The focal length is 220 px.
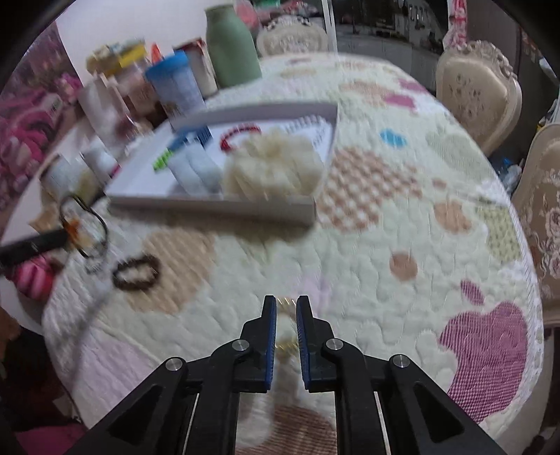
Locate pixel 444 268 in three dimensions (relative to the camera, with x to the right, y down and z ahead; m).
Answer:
(0.142, 0.018, 0.149)

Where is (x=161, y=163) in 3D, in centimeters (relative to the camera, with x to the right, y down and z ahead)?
(-19.7, -14.0, 29.6)

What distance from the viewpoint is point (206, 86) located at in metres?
0.426

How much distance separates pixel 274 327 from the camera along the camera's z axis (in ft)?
0.314

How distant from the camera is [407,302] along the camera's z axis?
0.144 meters

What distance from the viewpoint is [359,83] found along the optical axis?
0.372 m

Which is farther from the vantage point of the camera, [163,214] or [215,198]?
[163,214]

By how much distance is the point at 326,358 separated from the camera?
0.074 m

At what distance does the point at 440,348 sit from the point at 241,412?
6.22 inches

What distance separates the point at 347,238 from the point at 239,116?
287 mm

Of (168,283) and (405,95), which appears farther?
(405,95)

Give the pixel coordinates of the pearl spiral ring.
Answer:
[286, 345]

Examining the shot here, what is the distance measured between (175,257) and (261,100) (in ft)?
1.181

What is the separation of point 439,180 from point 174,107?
523 mm

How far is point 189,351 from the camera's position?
0.505 feet

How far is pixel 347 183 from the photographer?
213mm

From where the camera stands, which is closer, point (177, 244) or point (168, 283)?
point (168, 283)

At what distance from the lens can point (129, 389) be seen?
0.137 meters
